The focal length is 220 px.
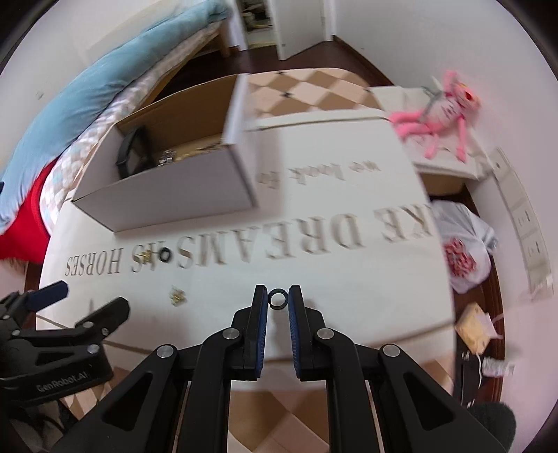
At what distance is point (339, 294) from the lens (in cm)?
14.2

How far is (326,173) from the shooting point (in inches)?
7.28

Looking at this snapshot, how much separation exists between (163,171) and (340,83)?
0.933 feet

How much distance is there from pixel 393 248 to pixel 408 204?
0.05 meters

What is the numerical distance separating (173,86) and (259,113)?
73.14 inches

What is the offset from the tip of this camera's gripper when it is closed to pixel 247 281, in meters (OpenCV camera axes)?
(-0.023, -0.004, 0.026)

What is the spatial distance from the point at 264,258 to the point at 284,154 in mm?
107

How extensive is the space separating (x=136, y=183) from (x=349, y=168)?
0.591ft

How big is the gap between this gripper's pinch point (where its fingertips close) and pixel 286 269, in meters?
0.03

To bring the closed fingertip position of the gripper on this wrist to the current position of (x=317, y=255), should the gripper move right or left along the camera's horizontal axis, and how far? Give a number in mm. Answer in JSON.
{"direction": "right", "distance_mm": 28}

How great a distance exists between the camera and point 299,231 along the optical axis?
0.17 metres

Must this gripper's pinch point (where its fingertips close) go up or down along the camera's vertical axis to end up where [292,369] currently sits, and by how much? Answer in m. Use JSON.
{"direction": "down", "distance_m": 0.053}

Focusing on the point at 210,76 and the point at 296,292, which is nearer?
the point at 296,292

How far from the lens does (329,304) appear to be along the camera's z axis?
0.459 feet

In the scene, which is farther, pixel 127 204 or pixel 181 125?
pixel 181 125

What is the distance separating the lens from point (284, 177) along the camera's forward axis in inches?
7.45

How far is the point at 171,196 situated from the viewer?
153 millimetres

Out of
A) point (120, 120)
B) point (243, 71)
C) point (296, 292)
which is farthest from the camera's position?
point (243, 71)

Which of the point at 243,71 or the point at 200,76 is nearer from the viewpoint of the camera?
the point at 243,71

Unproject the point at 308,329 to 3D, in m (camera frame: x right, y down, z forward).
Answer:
(0.012, 0.036, 0.078)

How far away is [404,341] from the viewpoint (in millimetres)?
119

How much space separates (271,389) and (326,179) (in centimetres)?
17.4

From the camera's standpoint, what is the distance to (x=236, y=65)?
1.35 m

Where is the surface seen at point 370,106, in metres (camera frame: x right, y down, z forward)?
(0.121, -0.170, 0.222)

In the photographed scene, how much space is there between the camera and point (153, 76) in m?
0.53

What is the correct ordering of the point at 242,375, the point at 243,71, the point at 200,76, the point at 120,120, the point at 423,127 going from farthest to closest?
the point at 200,76 → the point at 243,71 → the point at 423,127 → the point at 120,120 → the point at 242,375

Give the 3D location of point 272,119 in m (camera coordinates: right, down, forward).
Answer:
(-0.006, -0.140, 0.229)
